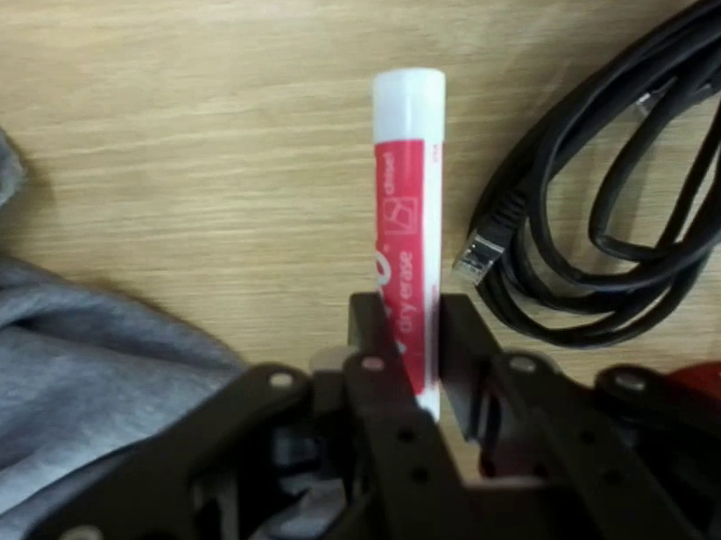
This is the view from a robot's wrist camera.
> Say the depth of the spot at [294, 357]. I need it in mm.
279
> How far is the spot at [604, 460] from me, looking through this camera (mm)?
96
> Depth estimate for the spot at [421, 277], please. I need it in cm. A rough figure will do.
17
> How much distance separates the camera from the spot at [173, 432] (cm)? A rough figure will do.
10
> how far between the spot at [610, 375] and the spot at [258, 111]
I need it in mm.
166
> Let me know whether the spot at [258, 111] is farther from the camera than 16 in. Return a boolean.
false
